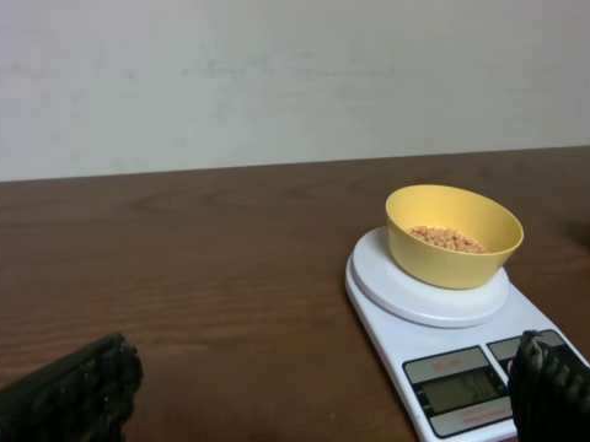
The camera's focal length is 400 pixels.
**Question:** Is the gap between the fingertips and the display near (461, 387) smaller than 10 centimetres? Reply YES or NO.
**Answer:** NO

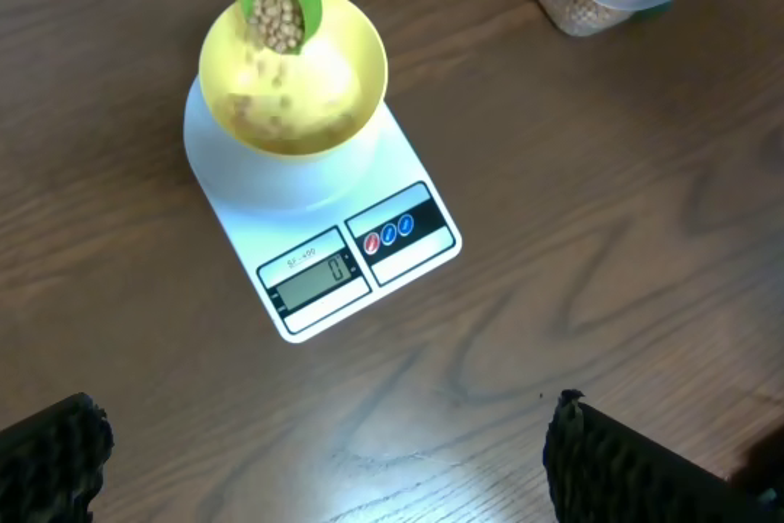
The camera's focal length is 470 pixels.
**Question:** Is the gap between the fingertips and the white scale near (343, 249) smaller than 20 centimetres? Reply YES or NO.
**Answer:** NO

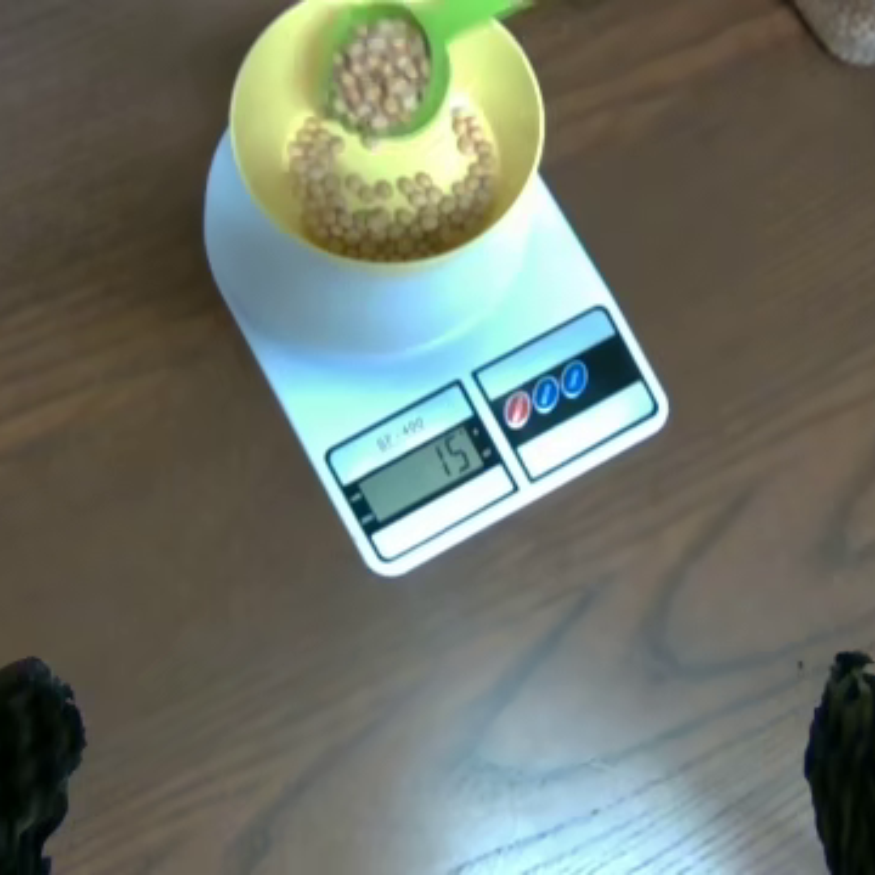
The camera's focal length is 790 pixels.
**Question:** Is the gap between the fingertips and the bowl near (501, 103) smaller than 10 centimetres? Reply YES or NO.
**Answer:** NO

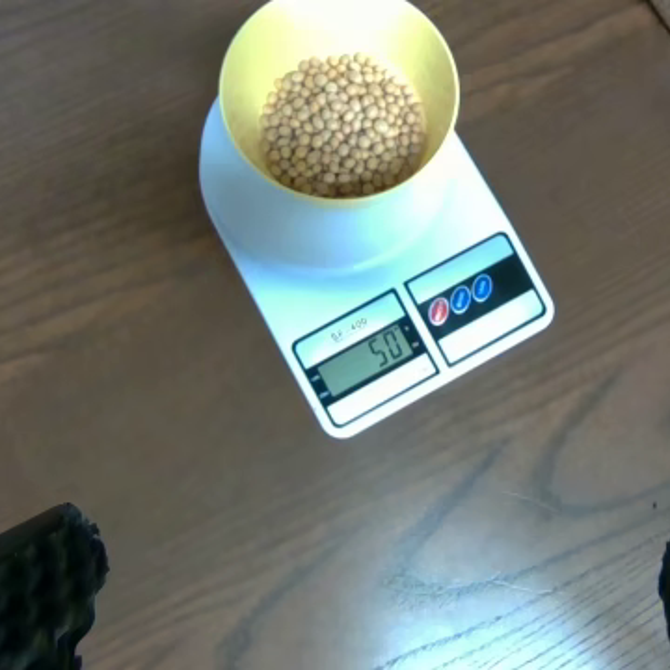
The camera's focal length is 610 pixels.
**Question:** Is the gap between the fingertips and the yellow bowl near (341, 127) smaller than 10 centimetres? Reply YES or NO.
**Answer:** NO

